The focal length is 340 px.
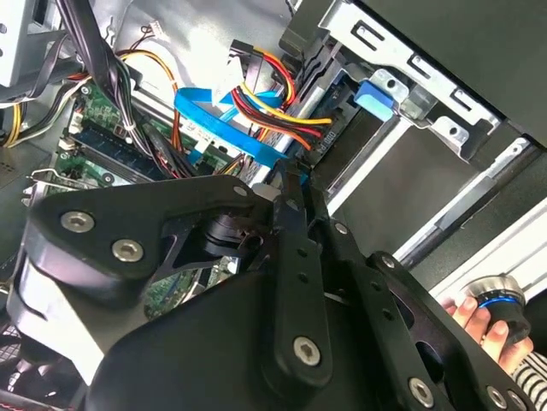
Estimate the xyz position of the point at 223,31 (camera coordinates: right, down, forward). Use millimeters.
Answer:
(-39, -140, 274)

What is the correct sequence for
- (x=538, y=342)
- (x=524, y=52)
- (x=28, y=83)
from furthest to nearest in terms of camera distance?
(x=538, y=342) → (x=28, y=83) → (x=524, y=52)

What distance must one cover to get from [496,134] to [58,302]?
0.158 metres

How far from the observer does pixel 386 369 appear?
0.068 metres

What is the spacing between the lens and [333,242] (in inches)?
4.56

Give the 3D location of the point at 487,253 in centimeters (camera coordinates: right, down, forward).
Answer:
(24.4, 5.5, 38.0)

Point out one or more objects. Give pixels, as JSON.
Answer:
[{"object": "orange-red wire", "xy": [289, 86]}]

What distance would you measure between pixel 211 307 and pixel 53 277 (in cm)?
3.1

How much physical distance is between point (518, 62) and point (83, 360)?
0.157 meters

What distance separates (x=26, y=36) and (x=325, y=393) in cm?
17.0

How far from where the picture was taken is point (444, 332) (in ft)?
0.311

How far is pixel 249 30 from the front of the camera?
0.273 metres

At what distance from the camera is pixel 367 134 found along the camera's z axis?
0.157m

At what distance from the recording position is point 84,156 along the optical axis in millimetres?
312

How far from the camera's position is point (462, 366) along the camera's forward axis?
8.5 centimetres

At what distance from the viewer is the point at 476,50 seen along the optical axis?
0.117m

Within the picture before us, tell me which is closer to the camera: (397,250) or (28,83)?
(397,250)

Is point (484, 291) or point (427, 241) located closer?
point (427, 241)
